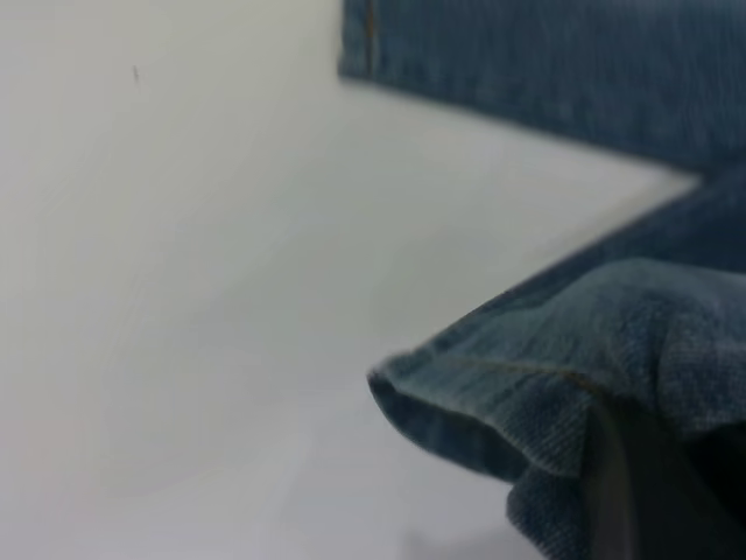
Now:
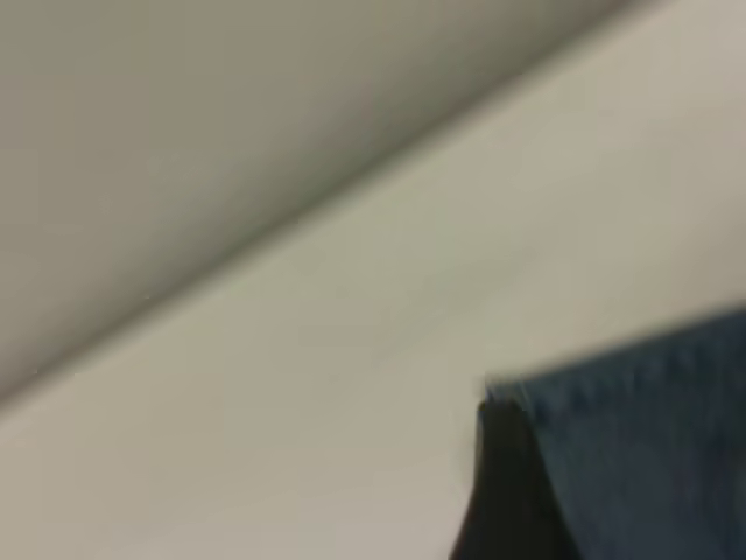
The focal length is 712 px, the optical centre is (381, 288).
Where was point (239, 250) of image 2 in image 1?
out of view
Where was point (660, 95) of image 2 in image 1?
out of view
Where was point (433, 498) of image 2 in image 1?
out of view
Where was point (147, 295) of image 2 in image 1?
out of view
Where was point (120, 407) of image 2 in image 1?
out of view
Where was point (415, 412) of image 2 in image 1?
out of view
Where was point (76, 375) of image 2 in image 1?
out of view
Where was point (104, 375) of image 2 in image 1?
out of view
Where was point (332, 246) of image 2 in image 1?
out of view
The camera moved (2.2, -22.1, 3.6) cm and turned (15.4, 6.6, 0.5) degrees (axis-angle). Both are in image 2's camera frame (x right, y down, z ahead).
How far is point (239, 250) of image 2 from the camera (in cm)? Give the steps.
Match in image 1: out of view, so can't triangulate
Depth: about 61.2 cm
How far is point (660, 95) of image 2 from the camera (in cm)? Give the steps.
Match in image 1: out of view, so can't triangulate
Depth: about 48.2 cm
